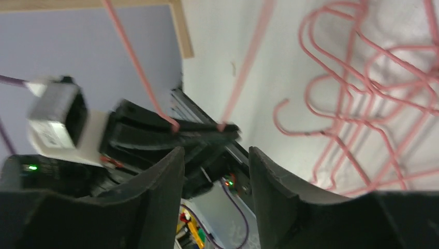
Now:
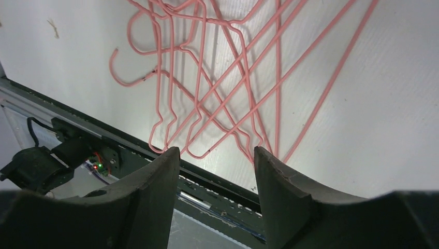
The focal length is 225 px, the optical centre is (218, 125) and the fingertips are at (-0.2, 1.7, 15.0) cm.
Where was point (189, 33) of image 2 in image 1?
[387, 112]
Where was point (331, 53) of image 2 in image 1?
out of view
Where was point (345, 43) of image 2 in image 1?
out of view
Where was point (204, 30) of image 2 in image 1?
[421, 120]
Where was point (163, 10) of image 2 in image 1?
[365, 85]
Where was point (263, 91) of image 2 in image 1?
out of view
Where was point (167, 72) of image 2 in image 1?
[341, 140]
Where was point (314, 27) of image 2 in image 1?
out of view
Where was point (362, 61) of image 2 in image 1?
out of view
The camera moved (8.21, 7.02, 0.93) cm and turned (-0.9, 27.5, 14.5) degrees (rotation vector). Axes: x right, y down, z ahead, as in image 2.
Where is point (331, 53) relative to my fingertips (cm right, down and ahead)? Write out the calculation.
In image 1: out of view, so can't triangulate
Depth ≈ 23.7 cm
Right of the camera = (x - centre x) * depth / focal length = (331 - 218) * 23.7 / 225 = 11.9 cm
Down from the camera = (y - centre y) * depth / focal length = (53 - 125) * 23.7 / 225 = -7.6 cm
From the fingertips = (right, down, depth) - fingertips = (11.9, -7.6, 23.7) - (-0.2, 1.7, 15.0) = (12.1, -9.3, 8.7) cm
Is that point where the fingertips would close? no
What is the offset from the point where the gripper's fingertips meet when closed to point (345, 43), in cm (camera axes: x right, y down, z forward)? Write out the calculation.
In image 1: out of view, so can't triangulate
Depth ≈ 22.7 cm
Right of the camera ≈ 13.0 cm
Down from the camera ≈ -8.4 cm
From the fingertips = (right, down, depth) - fingertips = (13.0, -8.4, 22.7) - (-0.2, 1.7, 15.0) = (13.2, -10.1, 7.7) cm
Is that point where the fingertips would close? no
